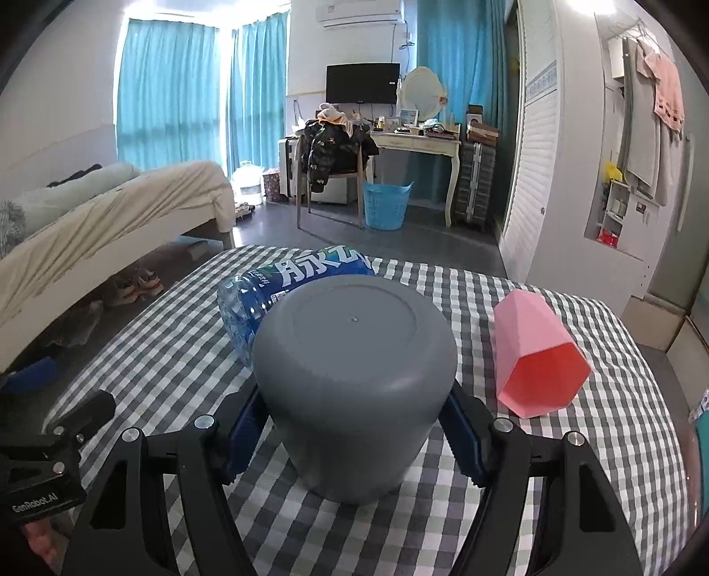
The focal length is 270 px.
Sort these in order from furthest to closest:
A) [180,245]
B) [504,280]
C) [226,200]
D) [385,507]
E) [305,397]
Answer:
1. [180,245]
2. [226,200]
3. [504,280]
4. [385,507]
5. [305,397]

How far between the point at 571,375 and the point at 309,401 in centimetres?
16.2

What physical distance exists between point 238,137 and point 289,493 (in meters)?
3.81

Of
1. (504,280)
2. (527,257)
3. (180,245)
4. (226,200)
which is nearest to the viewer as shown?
(504,280)

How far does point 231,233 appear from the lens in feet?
5.02

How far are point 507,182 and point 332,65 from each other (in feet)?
6.53

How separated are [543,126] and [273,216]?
206.7cm

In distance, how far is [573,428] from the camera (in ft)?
0.45

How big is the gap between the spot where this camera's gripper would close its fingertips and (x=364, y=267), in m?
0.09

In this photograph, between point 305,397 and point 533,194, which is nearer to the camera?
point 305,397

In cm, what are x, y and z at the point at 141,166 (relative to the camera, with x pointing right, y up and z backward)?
(-222.3, 136.8, -196.1)

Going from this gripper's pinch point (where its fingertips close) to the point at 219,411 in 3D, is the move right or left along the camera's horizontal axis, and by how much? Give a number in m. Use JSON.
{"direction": "left", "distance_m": 0.046}

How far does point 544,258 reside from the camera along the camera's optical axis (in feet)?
2.96

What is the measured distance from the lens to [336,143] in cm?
143.0

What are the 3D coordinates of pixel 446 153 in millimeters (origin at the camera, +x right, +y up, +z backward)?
(699, 1083, -1782)

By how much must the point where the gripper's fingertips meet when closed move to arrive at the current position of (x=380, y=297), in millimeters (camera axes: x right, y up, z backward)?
(8, 37, 35)

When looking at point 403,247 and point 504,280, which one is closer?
point 504,280

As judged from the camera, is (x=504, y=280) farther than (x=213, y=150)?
No

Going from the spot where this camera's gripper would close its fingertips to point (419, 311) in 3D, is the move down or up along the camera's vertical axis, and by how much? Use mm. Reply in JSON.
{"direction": "up", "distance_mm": 32}

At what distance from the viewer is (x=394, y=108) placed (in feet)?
6.81

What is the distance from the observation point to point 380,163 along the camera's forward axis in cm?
234.9

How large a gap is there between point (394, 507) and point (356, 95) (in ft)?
9.25

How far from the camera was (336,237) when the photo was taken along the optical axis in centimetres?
178.5

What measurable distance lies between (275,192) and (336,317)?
9.300 ft

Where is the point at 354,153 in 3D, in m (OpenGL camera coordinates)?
(-0.001, 0.908, -1.563)

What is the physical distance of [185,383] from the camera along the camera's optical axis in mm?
171

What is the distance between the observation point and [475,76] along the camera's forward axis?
1.63 metres
